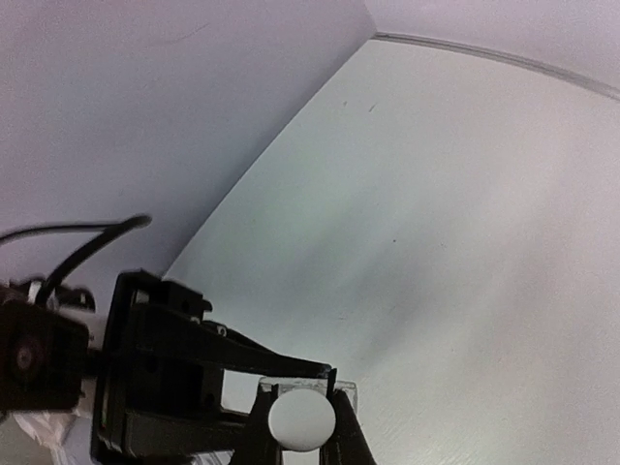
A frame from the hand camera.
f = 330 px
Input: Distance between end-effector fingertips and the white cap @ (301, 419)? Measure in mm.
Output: 26mm
